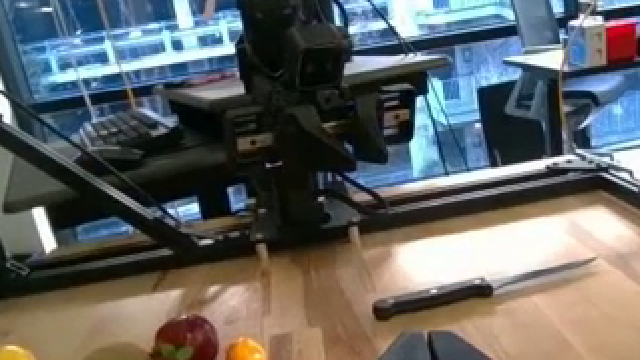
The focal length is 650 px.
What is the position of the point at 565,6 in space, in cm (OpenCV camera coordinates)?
(142.5, -99.7, 371.4)

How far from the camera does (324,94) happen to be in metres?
0.59

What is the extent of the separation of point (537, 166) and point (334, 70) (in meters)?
0.39

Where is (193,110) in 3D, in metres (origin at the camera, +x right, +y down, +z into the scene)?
(-0.228, -0.125, 1.225)

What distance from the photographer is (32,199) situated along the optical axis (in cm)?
95.8

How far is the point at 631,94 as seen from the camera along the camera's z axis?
3605mm

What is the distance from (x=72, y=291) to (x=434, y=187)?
1.502ft

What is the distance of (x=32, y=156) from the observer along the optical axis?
73.0 centimetres

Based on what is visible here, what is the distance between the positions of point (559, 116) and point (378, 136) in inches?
88.23

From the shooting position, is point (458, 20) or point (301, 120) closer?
point (301, 120)

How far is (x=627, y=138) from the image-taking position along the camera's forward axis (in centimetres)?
366.5

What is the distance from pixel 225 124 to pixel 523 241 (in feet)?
1.06

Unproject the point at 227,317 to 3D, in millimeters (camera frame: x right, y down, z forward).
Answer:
(-85, 128, 596)

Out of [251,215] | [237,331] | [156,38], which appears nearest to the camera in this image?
[237,331]

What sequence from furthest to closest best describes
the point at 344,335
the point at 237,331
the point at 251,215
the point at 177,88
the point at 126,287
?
the point at 177,88 → the point at 251,215 → the point at 126,287 → the point at 237,331 → the point at 344,335

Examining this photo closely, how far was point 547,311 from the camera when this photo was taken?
497 millimetres

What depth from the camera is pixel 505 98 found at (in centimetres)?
353.9

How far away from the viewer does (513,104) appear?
135.61 inches

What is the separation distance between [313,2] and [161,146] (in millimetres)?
598

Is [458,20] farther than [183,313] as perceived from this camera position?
Yes

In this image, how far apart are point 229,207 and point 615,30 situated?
5.958ft

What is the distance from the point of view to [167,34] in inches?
145.38

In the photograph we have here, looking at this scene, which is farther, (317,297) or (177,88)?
(177,88)
